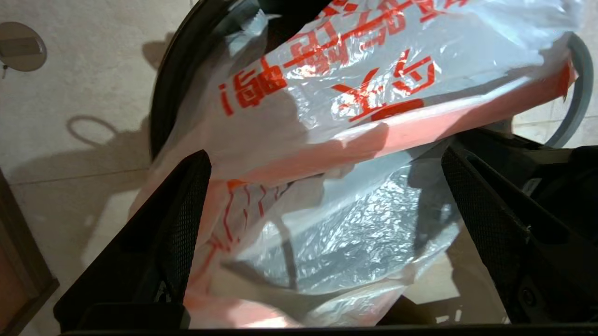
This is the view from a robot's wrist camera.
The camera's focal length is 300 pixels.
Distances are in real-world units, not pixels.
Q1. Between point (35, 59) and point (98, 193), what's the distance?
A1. ~20.4 cm

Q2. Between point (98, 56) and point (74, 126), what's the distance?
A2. ~10.9 cm

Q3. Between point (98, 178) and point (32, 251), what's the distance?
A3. ~15.4 cm

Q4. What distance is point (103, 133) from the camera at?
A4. ~46.2 cm

